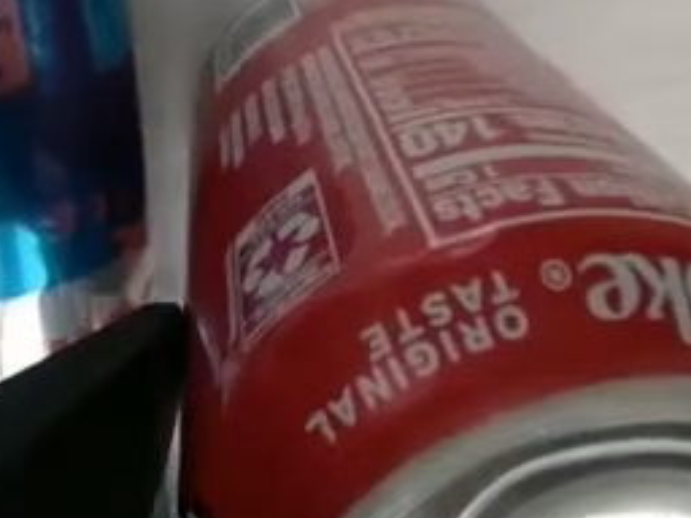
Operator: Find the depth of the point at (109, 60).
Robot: Approx. 12.4 cm
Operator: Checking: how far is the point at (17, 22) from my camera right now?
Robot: Approx. 11.0 cm
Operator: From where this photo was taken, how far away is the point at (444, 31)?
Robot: Approx. 11.8 cm
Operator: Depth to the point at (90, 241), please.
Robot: Approx. 13.0 cm
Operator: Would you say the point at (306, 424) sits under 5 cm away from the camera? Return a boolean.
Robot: False
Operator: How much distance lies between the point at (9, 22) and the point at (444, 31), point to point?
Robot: Approx. 5.7 cm
